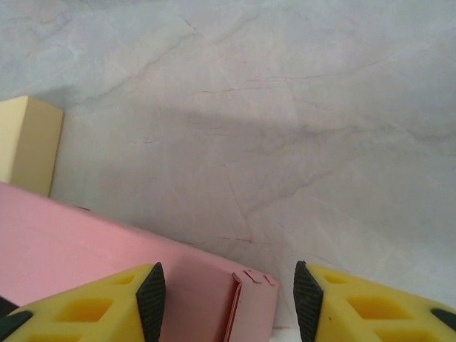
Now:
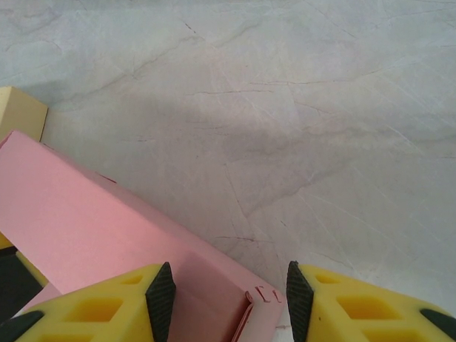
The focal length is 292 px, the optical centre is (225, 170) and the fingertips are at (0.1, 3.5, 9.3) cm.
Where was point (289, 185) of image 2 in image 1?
[286, 186]
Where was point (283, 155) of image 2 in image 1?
[280, 155]
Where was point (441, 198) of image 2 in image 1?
[445, 200]
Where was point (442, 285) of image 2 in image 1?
[443, 291]
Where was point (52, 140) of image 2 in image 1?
[68, 144]
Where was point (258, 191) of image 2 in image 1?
[256, 192]
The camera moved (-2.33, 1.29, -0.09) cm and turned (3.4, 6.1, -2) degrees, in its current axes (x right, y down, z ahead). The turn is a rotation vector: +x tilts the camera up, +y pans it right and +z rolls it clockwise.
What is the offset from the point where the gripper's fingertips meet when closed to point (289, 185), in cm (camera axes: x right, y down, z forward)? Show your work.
Same point in image 1: (286, 186)
Lens distortion: small
Without the rotation = (286, 186) rotated by (-3.4, -6.1, 2) degrees = (253, 205)
Disparity in x = 253 − 289 = -36 px
Pixels from centre = 253 − 225 = 28 px
Depth = (focal length × move right − pixels from centre × move ahead) ÷ disparity = (292 × (-2.33) − 28 × (-0.09)) ÷ (-36) = (-680.36 − (-2.52)) ÷ (-36) = -677.84 ÷ (-36) = 18.8 cm
Right of the camera = (x − centre x) × depth ÷ focal length = (289 − 225) × 18.8 ÷ 292 = 4.1 cm
Down from the camera = (y − centre y) × depth ÷ focal length = (185 − 170) × 18.8 ÷ 292 = 1.0 cm
From the fingertips = (right, down, depth) − fingertips = (4.1, 1.0, 18.8) − (0.1, 3.5, 9.3) = (4.0, -2.5, 9.5) cm
If I closed now, would that point be between the fingertips? no
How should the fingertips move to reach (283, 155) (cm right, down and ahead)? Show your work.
Same point in image 1: (280, 155)
Lens distortion: small
Without the rotation = (280, 155) rotated by (-3.4, -6.1, 2) degrees = (248, 174)
Disparity in x = 248 − 283 = -35 px
Pixels from centre = 248 − 225 = 23 px
Depth = (focal length × move right − pixels from centre × move ahead) ÷ disparity = (292 × (-2.33) − 23 × (-0.09)) ÷ (-35) = (-680.36 − (-2.07)) ÷ (-35) = -678.29 ÷ (-35) = 19.4 cm
Right of the camera = (x − centre x) × depth ÷ focal length = (283 − 225) × 19.4 ÷ 292 = 3.9 cm
Down from the camera = (y − centre y) × depth ÷ focal length = (155 − 170) × 19.4 ÷ 292 = -1.0 cm
From the fingertips = (right, down, depth) − fingertips = (3.9, -1.0, 19.4) − (0.1, 3.5, 9.3) = (3.8, -4.5, 10.1) cm
If I closed now, would that point be between the fingertips? no
